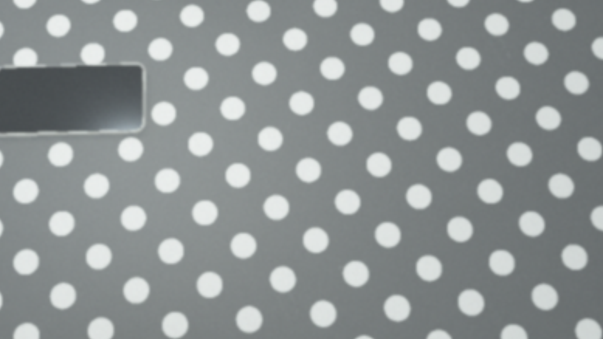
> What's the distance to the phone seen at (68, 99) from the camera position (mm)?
818 mm
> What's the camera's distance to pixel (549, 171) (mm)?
843 mm
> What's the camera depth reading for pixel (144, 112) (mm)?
822 mm
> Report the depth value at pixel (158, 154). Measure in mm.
819 mm
